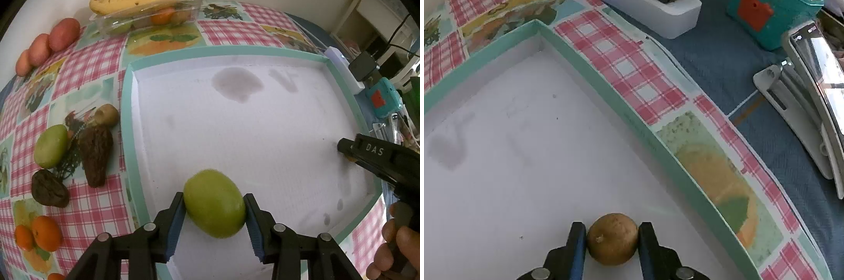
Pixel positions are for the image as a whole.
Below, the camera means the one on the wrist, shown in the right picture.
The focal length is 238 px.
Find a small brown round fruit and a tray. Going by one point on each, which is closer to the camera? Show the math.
Small brown round fruit: at (612, 239), depth ≈ 10.6 cm
Tray: at (494, 155), depth ≈ 14.3 cm
Depths: 10.6 < 14.3
Closer to the camera: small brown round fruit
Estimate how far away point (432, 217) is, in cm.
13.1
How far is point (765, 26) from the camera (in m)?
0.16
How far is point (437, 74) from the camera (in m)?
0.17
